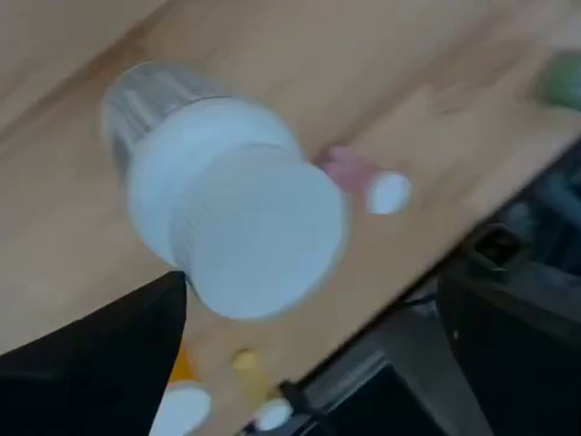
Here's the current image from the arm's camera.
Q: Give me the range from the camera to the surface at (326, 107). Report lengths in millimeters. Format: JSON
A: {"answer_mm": 256}
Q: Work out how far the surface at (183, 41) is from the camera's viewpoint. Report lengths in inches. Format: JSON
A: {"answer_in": 8}
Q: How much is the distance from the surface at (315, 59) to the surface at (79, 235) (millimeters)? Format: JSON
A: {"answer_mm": 171}
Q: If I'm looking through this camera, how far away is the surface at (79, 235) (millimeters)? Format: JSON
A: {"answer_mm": 217}
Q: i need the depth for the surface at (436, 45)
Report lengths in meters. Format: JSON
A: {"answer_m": 0.28}
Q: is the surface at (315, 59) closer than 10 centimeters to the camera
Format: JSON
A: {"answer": false}
